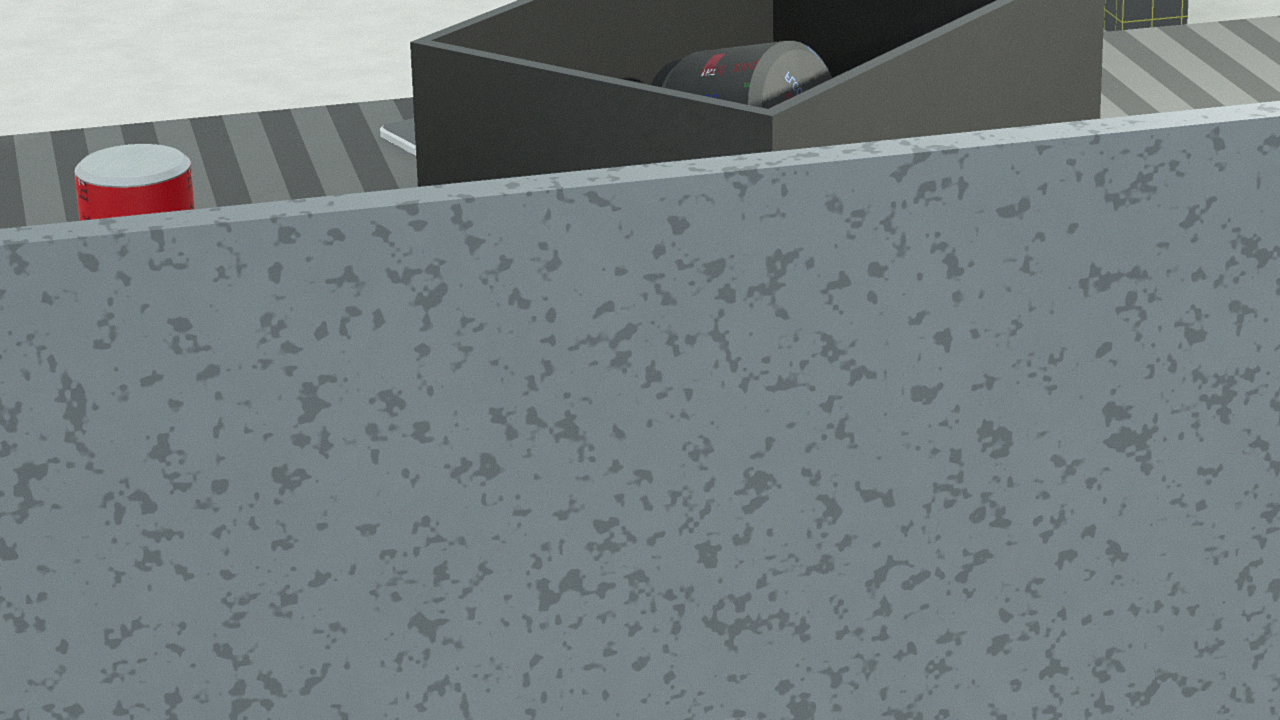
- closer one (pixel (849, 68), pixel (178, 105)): pixel (849, 68)
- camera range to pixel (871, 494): 141 cm
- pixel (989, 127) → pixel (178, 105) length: 265 cm
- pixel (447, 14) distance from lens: 478 cm
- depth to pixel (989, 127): 189 cm
